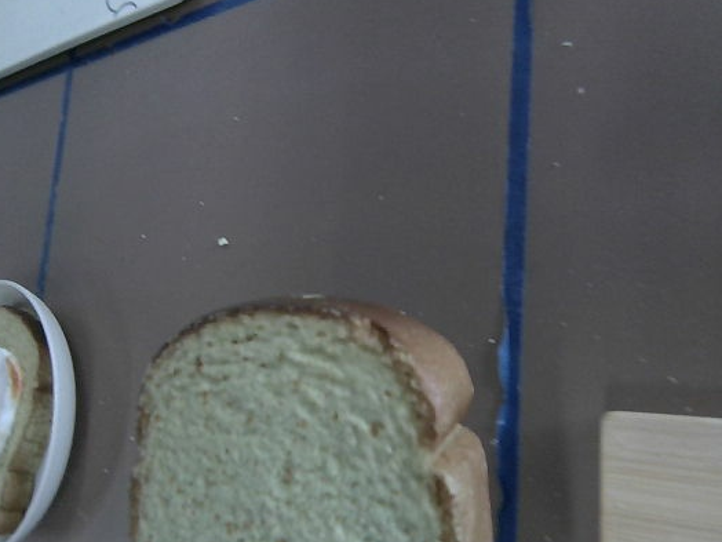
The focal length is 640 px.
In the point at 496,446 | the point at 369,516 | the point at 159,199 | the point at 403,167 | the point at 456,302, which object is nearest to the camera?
the point at 369,516

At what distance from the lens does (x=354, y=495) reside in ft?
0.48

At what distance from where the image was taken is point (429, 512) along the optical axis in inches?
5.48

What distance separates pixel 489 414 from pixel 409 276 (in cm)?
7.7

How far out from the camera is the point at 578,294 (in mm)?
262

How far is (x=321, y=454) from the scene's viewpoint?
0.15 metres

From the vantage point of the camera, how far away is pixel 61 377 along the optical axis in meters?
0.44

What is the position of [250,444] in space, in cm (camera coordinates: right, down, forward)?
(-2.8, 4.3, 15.9)

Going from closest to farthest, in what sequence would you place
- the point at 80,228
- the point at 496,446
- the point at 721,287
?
the point at 721,287 → the point at 496,446 → the point at 80,228

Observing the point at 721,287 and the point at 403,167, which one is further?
the point at 403,167

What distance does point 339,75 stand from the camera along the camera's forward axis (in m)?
0.36

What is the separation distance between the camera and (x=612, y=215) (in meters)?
0.26

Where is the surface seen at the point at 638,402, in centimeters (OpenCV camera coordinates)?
(10.7, 5.1, 24.1)

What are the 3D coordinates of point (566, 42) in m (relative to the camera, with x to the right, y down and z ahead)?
(0.092, -0.102, 0.283)

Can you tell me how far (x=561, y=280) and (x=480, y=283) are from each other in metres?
0.04

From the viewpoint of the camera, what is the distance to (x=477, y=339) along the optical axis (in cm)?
28.5

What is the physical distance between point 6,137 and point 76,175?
0.13 metres

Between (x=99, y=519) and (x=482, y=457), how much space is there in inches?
13.98

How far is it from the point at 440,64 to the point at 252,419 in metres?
0.23

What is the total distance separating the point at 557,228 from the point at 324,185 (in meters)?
0.14

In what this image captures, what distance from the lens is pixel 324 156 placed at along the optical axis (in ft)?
1.17

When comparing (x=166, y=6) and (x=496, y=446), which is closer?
(x=496, y=446)

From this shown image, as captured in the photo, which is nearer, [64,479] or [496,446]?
[496,446]
